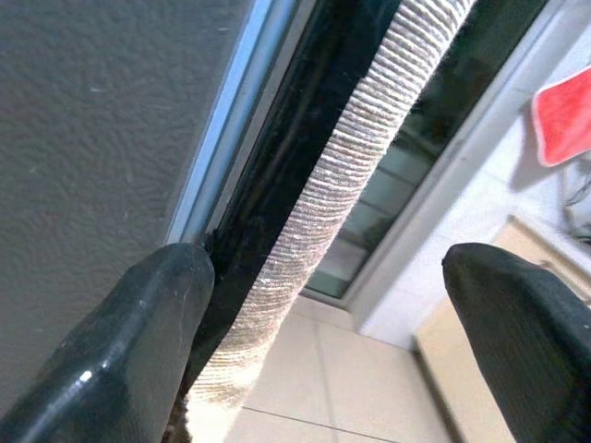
**Kindly provide the distance between the door at <102, 120> and the spot at <72, 209>. Answer in centimeters. Round it. Not visible? Then just say "absent".**
Approx. 3 cm.

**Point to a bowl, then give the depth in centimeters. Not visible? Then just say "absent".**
absent

**Where in the image do you see the thin bluish strip, and how far from the camera (in centimeters)? Not visible? Then just say "absent".**
<231, 129>, 9 cm

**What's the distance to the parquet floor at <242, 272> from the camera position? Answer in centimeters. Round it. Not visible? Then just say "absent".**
absent

